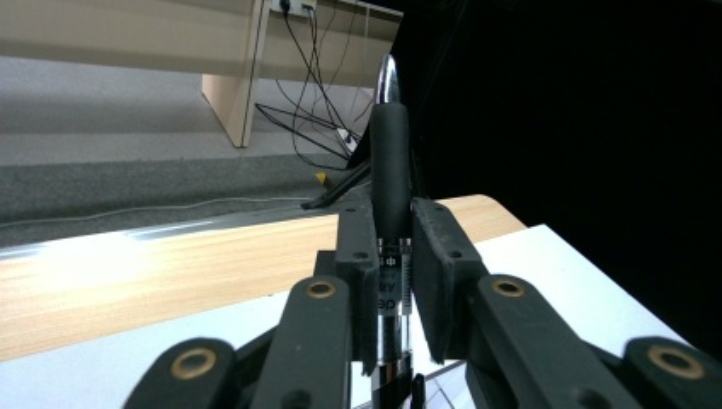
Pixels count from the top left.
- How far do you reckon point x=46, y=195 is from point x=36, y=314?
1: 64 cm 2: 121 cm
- 2
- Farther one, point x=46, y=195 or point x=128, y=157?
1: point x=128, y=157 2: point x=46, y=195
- 1
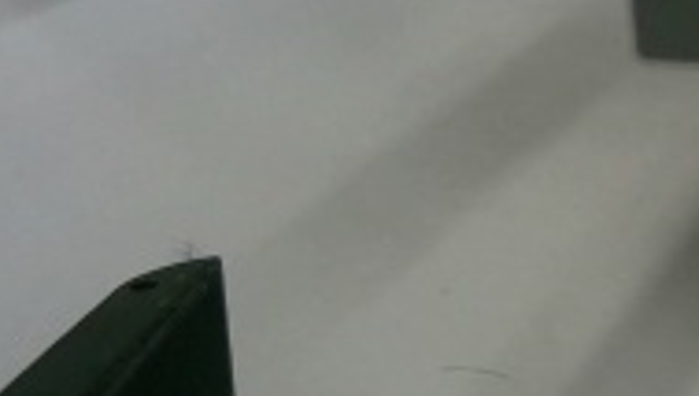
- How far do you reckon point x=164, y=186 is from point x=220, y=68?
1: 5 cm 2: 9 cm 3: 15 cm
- 1
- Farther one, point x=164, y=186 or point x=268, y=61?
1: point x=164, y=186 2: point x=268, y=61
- 2
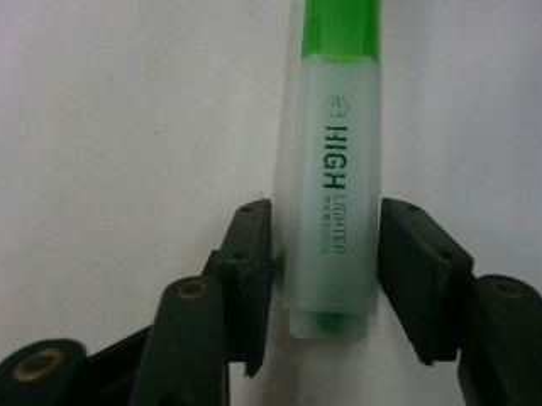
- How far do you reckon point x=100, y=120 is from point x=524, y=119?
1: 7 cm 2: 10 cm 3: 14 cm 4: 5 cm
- 3
